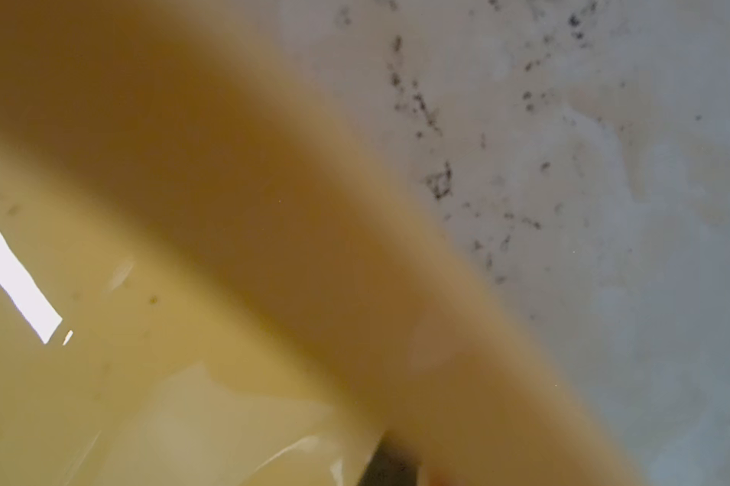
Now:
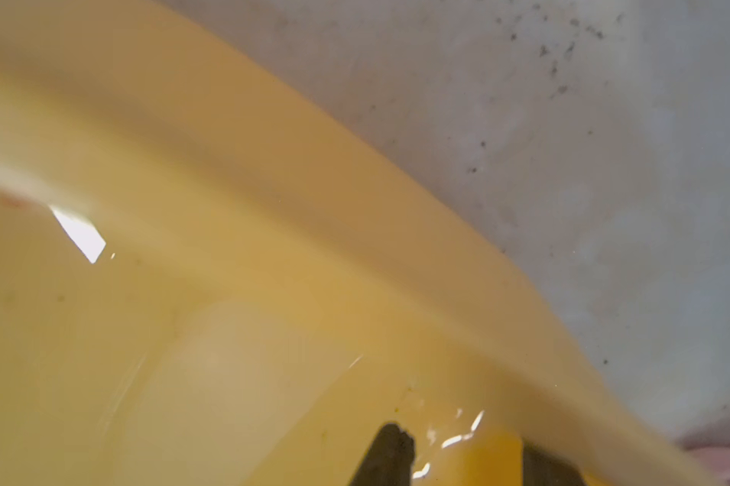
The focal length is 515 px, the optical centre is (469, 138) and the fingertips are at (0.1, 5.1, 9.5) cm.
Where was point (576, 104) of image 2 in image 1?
[517, 292]
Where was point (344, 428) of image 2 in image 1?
out of view
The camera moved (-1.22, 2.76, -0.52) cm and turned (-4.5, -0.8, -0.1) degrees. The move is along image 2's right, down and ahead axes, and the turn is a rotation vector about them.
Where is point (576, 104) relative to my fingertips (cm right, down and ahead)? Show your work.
Same point in image 1: (517, 292)
Lens distortion: small, but non-square pixels can throw off triangulation
Depth by eye ≈ 11.1 cm
Right of the camera = (x - centre x) · depth / focal length = (576 - 469) · 11.1 / 515 = 2.3 cm
Down from the camera = (y - centre y) · depth / focal length = (104 - 138) · 11.1 / 515 = -0.7 cm
Offset = (right, down, depth) - fingertips = (2.3, -0.7, 11.1) - (0.1, 5.1, 9.5) = (2.2, -5.8, 1.6) cm
Between the fingers? no
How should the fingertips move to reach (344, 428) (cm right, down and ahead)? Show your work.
Same point in image 1: out of view, so can't triangulate
Depth by eye ≈ 12.3 cm
Right of the camera ≈ -3.0 cm
Down from the camera ≈ 6.4 cm
Offset = (right, down, depth) - fingertips = (-3.0, 6.4, 12.3) - (0.1, 5.1, 9.5) = (-3.1, 1.3, 2.8) cm
Between the fingers? no
